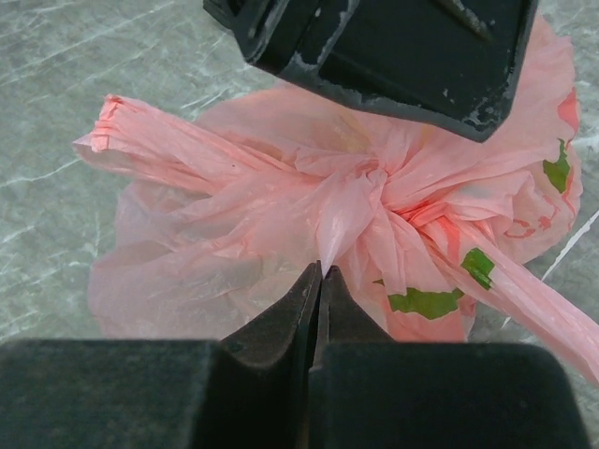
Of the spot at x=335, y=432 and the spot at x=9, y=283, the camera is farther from the spot at x=9, y=283.
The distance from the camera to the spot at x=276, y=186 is 6.6 inches.
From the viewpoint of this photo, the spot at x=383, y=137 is 5.8 inches away.
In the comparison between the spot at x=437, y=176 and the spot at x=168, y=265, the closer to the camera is the spot at x=437, y=176.
